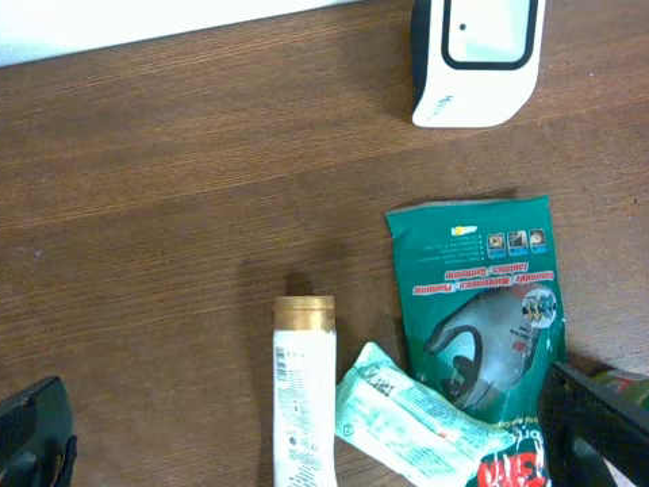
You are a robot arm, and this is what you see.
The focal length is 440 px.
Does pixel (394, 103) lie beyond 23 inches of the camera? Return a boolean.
false
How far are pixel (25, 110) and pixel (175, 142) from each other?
5.3 inches
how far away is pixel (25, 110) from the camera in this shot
14.4 inches
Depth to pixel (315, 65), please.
15.9 inches
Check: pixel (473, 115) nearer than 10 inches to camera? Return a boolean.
false
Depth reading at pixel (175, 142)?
14.9 inches
